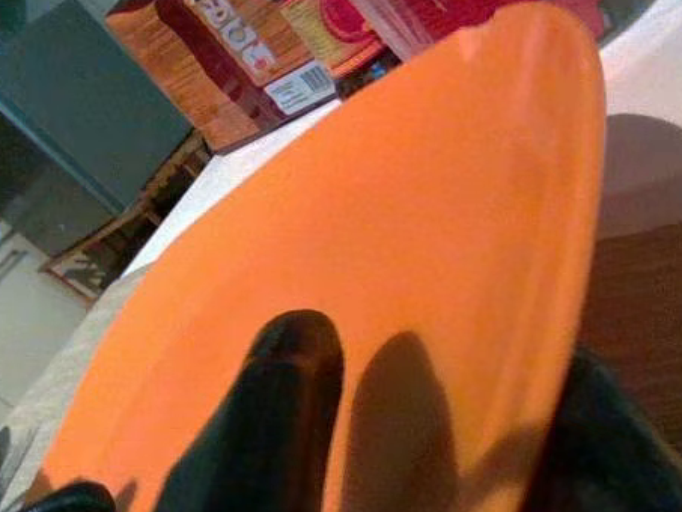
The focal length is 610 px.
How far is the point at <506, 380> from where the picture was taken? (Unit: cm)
8.2
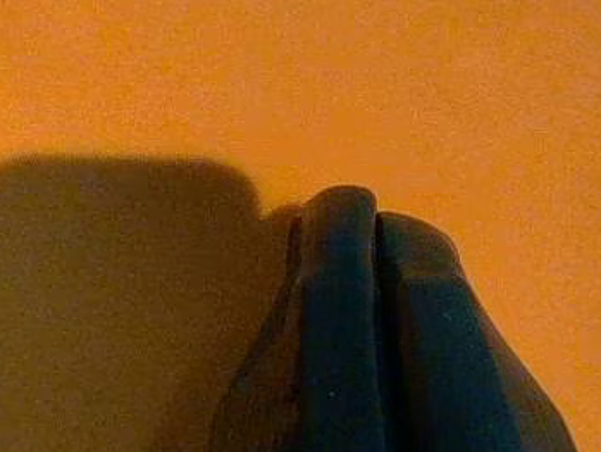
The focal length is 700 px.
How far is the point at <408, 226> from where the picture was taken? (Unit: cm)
8.9
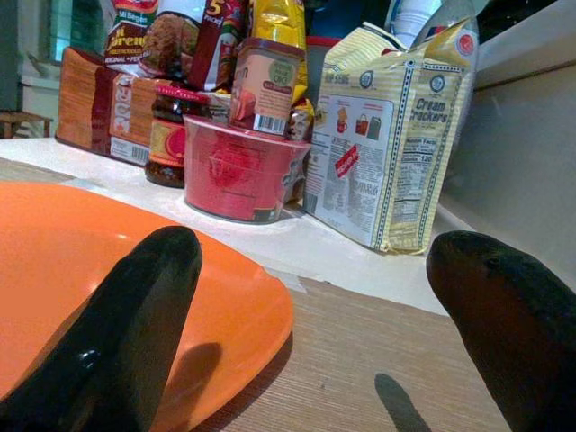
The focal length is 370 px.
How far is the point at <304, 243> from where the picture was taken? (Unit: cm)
33.7
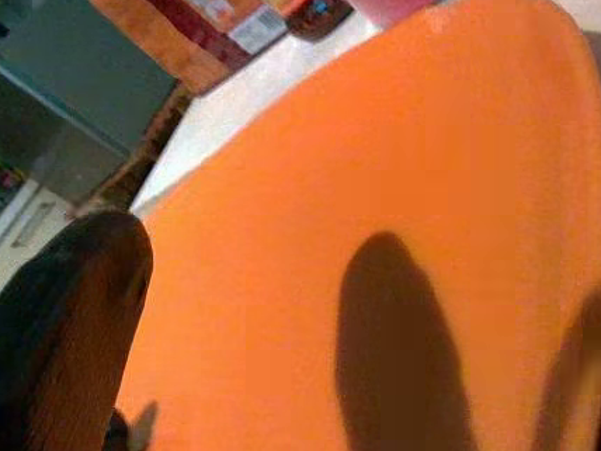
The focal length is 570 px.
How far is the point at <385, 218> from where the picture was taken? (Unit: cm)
12.6
